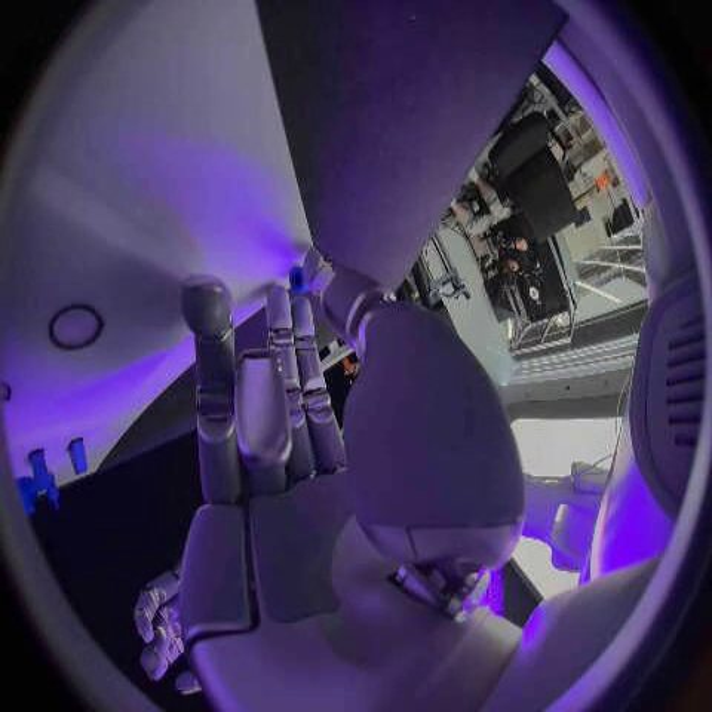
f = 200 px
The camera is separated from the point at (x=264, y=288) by 4.3 in.
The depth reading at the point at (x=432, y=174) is 4.0 in.
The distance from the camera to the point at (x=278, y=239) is 3.2 in.
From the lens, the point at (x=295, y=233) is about 3.4 in away.
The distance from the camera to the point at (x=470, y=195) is 76.4 in.
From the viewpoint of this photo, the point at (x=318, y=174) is 2.6 in away.
